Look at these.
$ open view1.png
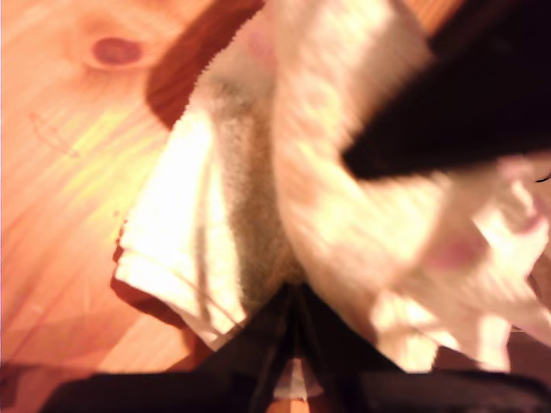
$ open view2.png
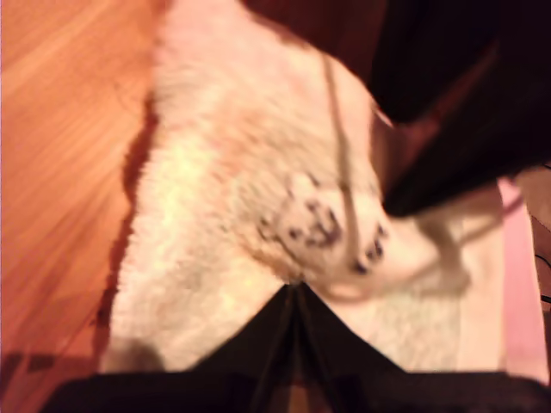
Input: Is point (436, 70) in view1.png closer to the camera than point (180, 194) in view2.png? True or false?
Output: True
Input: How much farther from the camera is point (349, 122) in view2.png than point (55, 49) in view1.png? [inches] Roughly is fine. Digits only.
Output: 1
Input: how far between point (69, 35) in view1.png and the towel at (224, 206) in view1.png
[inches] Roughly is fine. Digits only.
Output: 3
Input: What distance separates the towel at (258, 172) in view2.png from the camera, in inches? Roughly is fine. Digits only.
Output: 6
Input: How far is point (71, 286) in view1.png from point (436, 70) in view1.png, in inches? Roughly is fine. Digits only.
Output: 4
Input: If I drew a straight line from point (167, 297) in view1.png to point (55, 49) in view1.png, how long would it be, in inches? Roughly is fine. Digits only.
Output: 4
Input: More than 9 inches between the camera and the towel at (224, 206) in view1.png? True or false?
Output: False
